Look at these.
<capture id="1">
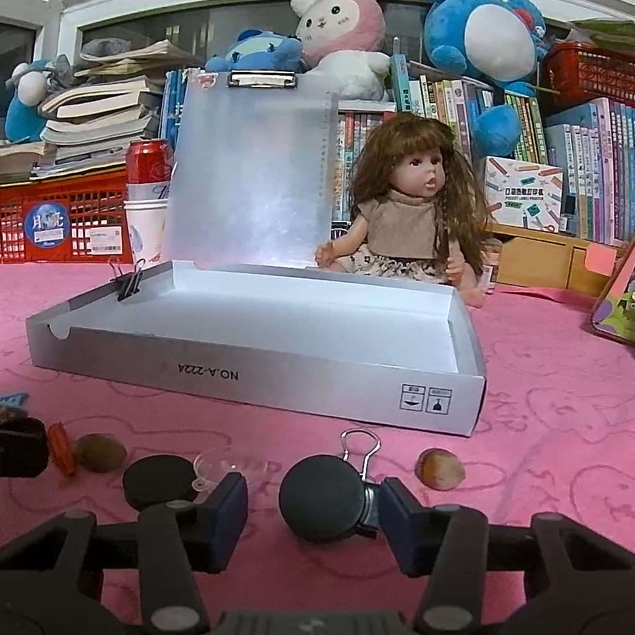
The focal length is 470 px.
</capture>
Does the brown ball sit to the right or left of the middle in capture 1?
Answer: right
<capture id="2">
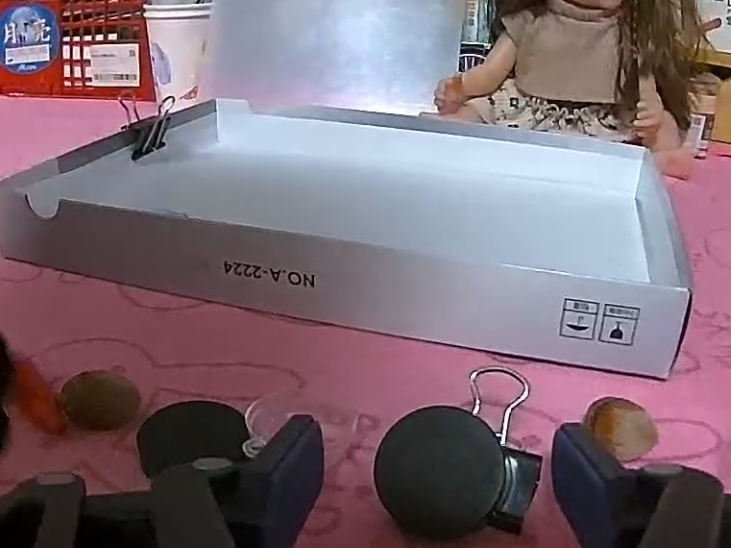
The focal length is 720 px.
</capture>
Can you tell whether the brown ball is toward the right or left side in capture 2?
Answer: left
